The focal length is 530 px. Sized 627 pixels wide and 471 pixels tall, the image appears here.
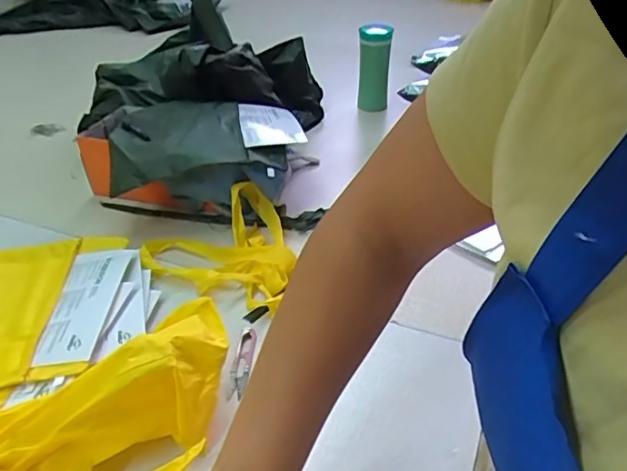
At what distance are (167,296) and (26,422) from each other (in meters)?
0.26

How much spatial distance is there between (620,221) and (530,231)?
0.04 meters

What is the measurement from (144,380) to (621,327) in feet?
1.39

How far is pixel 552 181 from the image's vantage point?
9.09 inches

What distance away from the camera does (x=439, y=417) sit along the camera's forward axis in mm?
583

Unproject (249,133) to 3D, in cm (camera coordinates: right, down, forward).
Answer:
(-11.5, -18.3, 94.9)

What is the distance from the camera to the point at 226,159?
2.793 ft

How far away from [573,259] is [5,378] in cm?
63.3

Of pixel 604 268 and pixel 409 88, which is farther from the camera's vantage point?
pixel 409 88

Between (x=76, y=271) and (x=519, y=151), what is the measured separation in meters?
0.68

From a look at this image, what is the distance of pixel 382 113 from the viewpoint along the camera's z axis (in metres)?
1.39

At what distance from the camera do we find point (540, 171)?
9.32 inches

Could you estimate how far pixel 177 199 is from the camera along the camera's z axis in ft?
3.05

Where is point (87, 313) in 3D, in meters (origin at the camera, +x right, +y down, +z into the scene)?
(-0.290, 0.100, 0.680)

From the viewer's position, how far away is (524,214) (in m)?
0.24

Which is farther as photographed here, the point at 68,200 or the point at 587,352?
the point at 68,200

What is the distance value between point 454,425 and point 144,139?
2.235 feet

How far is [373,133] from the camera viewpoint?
52.72 inches

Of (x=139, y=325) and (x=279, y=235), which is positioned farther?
(x=279, y=235)

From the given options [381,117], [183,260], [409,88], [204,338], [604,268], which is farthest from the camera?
[381,117]

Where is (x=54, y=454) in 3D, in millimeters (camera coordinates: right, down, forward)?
(-238, 201, 487)

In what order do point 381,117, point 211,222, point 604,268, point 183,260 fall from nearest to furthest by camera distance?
1. point 604,268
2. point 183,260
3. point 211,222
4. point 381,117

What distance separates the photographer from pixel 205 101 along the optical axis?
1049mm
